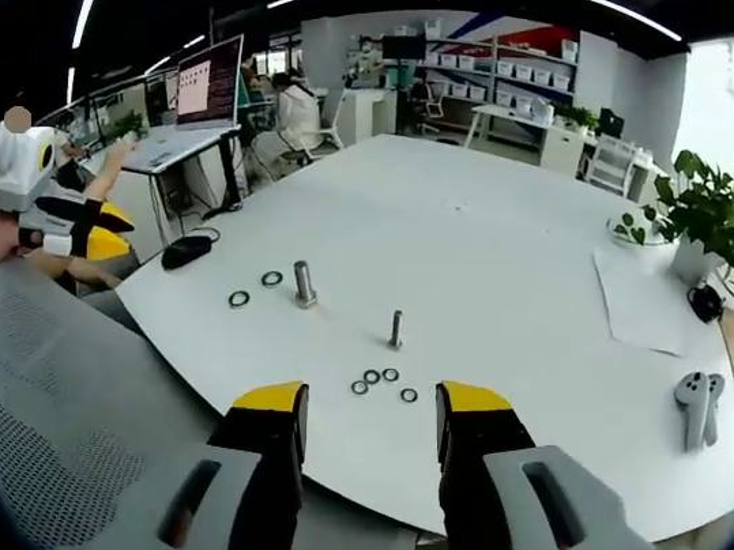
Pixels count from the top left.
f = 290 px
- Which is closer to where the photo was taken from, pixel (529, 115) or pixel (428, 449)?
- pixel (428, 449)
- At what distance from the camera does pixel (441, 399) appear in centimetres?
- around 10 cm
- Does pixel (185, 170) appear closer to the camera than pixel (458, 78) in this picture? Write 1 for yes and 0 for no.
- 1
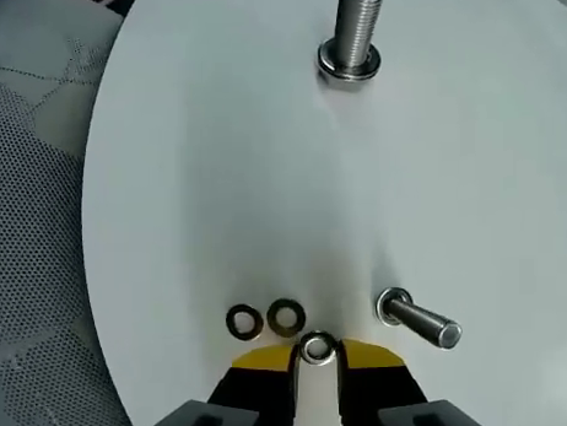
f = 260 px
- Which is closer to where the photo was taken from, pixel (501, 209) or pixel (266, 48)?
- pixel (501, 209)
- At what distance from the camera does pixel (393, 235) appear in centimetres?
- around 13 cm
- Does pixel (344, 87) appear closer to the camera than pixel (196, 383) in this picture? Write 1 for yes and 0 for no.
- 0
